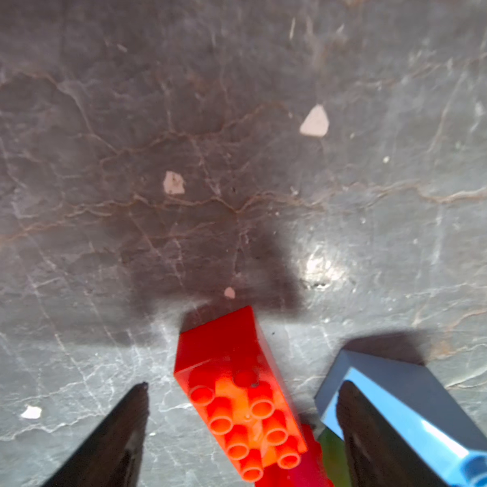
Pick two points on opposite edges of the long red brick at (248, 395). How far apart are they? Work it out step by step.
True size ~ 3.2 cm
Opposite edges: (199, 415), (282, 382)
Size in the image = sqrt((282 - 199)**2 + (415 - 382)**2) = 89 px
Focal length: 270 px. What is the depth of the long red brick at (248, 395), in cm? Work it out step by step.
Distance = focal length * true size / size in the image = 270 * 3.2 / 89 = 9.7 cm
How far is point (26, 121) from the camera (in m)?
0.08
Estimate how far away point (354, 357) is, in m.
0.12
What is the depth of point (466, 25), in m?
0.08
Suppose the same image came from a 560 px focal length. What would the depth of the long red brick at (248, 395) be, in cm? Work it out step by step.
Distance = focal length * true size / size in the image = 560 * 3.2 / 89 = 20.1 cm
